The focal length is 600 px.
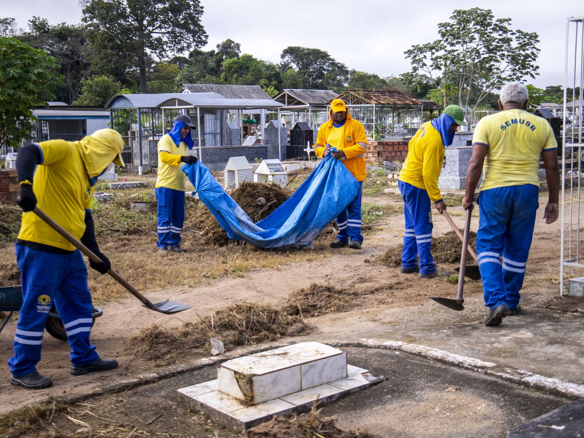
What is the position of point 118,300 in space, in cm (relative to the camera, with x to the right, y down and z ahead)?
(-182, 85, 635)

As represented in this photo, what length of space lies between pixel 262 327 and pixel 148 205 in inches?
295

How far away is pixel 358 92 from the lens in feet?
94.8

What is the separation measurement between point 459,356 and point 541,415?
0.92 meters

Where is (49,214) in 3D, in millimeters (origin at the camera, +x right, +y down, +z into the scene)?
(-1623, -30, 4070)

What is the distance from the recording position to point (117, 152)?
443cm

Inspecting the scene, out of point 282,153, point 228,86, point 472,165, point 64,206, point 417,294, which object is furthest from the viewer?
point 228,86

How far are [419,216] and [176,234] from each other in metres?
3.66

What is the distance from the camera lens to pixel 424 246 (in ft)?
22.2

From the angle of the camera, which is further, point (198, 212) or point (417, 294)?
point (198, 212)

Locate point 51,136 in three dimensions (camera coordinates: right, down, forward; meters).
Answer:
(-11.11, -3.81, 27.99)

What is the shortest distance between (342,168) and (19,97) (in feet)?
34.9

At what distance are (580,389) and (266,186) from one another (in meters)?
7.04

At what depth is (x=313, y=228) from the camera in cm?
854

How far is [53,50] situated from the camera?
46204 mm

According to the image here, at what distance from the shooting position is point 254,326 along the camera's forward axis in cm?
504

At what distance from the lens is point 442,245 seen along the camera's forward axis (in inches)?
316

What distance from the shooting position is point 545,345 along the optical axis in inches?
166

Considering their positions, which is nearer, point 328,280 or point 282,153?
point 328,280

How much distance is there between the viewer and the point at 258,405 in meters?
3.47

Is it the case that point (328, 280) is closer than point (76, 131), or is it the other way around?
point (328, 280)

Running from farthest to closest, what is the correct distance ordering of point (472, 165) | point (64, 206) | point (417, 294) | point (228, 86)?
point (228, 86) → point (417, 294) → point (472, 165) → point (64, 206)

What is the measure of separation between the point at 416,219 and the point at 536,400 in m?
3.51
